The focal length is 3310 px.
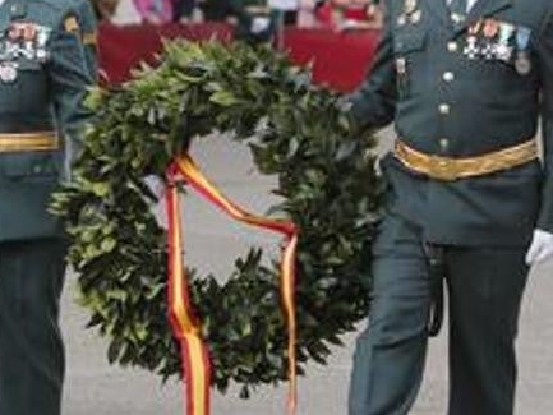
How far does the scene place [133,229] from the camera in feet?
30.2

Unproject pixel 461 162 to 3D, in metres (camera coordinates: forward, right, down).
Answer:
(9.01, 0.50, -0.12)

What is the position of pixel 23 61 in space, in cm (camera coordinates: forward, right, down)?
(954, -72, -42)

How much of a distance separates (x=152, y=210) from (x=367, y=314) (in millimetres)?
669

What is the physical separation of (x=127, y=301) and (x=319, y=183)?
2.07ft

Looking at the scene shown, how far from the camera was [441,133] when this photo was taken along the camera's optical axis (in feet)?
29.6

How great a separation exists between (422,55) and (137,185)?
874mm

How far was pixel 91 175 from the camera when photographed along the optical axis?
923 centimetres

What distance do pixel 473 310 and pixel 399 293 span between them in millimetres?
230

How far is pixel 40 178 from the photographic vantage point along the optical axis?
959cm

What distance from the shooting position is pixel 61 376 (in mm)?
9751

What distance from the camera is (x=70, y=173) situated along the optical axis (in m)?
9.36

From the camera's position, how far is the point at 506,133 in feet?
29.7

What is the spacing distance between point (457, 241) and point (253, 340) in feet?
2.13

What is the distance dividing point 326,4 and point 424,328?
2885 centimetres

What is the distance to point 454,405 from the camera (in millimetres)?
9182

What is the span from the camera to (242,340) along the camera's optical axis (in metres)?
9.16

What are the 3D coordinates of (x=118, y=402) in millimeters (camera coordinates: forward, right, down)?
(12238, -582, 719)
